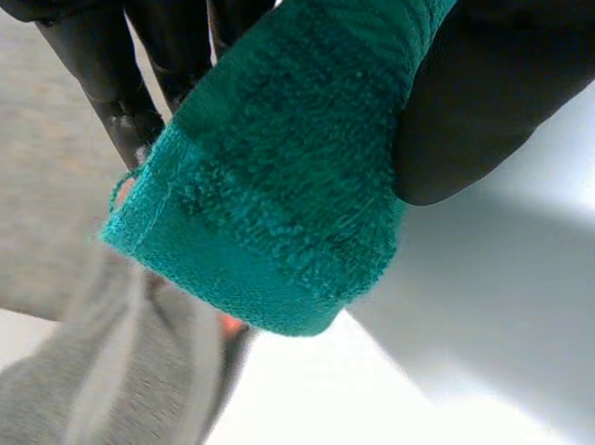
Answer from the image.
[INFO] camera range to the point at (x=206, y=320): 32.7 cm
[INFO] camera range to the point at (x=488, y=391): 20.3 cm
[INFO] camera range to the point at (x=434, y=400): 21.7 cm
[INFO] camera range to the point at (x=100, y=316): 36.2 cm
